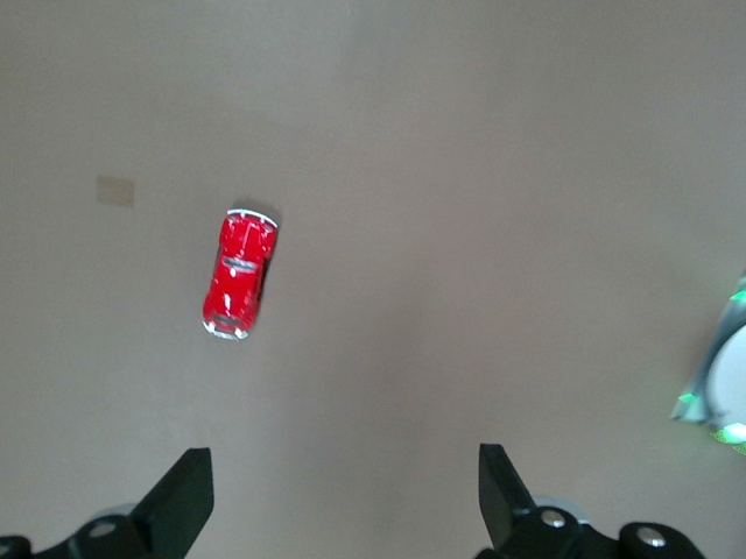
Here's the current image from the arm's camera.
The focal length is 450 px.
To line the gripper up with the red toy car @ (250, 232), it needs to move 10 centimetres left.
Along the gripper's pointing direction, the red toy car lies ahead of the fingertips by 23 centimetres.
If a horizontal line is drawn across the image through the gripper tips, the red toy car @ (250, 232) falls above it.
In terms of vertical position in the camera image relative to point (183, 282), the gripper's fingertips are further down.
